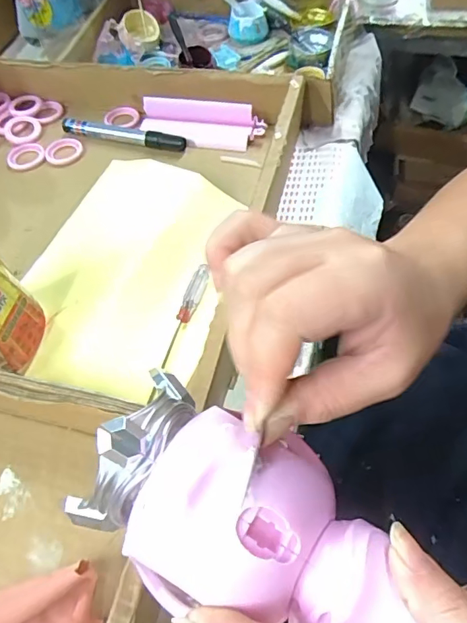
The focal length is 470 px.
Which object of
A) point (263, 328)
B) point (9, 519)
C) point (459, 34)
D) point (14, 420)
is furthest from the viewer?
point (459, 34)

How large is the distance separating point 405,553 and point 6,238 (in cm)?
39.4

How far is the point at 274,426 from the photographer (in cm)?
16.9

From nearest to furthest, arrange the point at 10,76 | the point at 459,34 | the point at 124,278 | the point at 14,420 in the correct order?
the point at 14,420 < the point at 124,278 < the point at 10,76 < the point at 459,34

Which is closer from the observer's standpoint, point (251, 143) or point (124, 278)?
point (124, 278)

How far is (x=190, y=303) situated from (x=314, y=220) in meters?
0.138

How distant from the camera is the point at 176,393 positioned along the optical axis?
224 mm

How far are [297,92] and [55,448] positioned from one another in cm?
35.3

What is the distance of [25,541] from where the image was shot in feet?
0.928

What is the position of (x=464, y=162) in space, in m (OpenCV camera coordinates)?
(0.388, -0.251, 0.793)

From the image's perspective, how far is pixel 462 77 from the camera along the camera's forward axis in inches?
32.07

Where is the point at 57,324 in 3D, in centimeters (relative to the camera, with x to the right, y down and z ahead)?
(-13.5, 1.0, 36.2)

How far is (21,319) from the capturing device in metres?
0.330

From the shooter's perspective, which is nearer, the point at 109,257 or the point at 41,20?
the point at 109,257

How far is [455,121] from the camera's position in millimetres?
831

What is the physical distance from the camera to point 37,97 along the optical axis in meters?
0.516

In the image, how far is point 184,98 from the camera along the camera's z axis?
1.512 ft

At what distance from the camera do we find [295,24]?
1.820 feet

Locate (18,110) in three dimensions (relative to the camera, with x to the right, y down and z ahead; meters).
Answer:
(-0.232, -0.217, 0.511)

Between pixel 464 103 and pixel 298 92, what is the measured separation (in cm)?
52.4

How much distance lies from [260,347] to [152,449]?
7.2 centimetres

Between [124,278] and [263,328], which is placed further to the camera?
[124,278]

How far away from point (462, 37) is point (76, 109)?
1.527 ft
